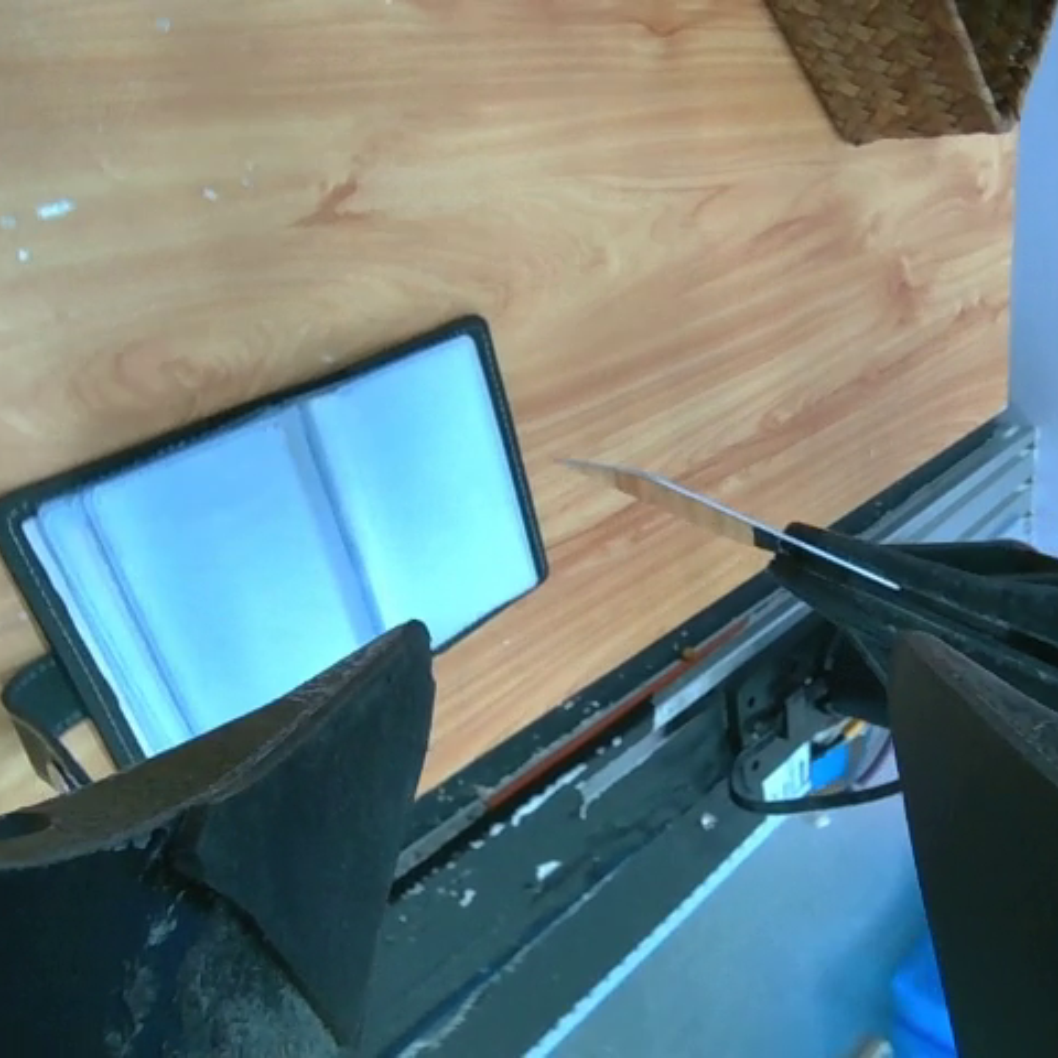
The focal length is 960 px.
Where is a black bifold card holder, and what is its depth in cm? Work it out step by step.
Position in the image: (316, 519)
Edge pixels: (46, 639), (519, 457)
Size in the image = √((519 − 46)² + (639 − 457)²) = 507 px
Actual size ≈ 15.1 cm
Distance = focal length × actual size ÷ size in the image = 960 × 15.1 ÷ 507 = 28.6 cm
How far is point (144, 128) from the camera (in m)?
0.24
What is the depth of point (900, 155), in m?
0.51
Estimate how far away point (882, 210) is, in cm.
51.2
